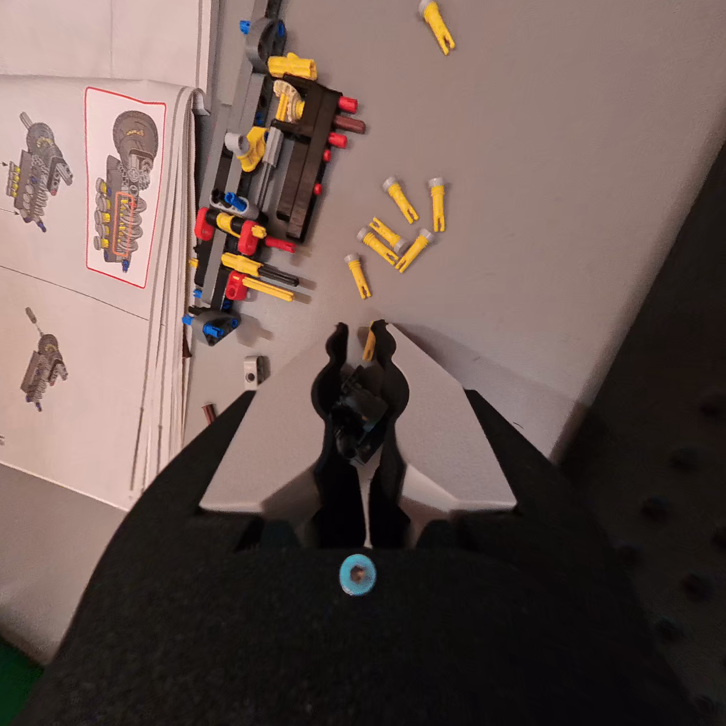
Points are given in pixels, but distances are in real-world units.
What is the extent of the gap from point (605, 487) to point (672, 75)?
0.16 meters

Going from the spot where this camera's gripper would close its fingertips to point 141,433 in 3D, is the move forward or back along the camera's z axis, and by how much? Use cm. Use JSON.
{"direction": "forward", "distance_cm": 4.9}

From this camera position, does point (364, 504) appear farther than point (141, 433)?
No

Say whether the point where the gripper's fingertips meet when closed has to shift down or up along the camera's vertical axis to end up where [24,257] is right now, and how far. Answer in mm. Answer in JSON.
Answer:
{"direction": "up", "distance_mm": 56}

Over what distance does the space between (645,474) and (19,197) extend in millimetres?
362

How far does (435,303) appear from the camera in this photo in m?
0.15

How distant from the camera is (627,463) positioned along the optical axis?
11.9 cm

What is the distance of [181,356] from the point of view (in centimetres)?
18.4

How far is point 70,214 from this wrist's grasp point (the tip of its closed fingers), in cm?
19.9

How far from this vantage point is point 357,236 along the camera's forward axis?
5.89 inches

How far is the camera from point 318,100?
0.475 ft

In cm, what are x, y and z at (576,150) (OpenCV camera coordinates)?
(9.0, -9.0, 12.8)

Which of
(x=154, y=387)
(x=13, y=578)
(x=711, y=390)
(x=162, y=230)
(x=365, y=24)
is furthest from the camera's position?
(x=13, y=578)

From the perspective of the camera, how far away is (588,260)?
0.431ft

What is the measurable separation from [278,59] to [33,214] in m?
0.18

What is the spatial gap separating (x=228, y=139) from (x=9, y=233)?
17.9cm

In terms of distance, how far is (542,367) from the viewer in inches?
5.52

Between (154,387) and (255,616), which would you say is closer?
(255,616)

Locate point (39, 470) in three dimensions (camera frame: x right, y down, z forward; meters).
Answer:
(-0.246, 0.082, 0.231)

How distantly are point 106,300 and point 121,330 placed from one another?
2.2 cm

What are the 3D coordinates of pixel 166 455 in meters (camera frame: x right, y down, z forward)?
(-0.128, 0.060, 0.198)

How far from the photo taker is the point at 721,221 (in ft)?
0.35

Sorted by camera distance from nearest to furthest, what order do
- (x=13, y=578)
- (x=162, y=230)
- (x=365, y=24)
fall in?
(x=365, y=24)
(x=162, y=230)
(x=13, y=578)

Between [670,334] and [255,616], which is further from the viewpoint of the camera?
[670,334]

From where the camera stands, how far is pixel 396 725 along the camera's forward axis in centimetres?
3.6

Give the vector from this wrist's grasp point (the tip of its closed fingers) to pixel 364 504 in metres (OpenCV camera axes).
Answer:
(0.001, 0.093, 0.017)

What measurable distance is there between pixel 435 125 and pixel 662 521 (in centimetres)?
19.0
